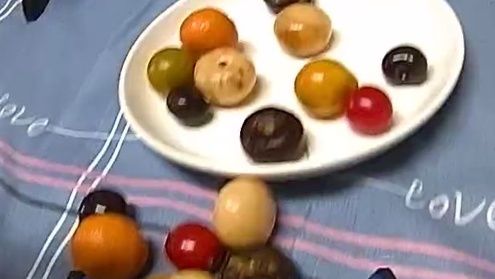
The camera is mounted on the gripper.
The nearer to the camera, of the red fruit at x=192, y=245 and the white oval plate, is the red fruit.
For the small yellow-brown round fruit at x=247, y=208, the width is 0.035m.
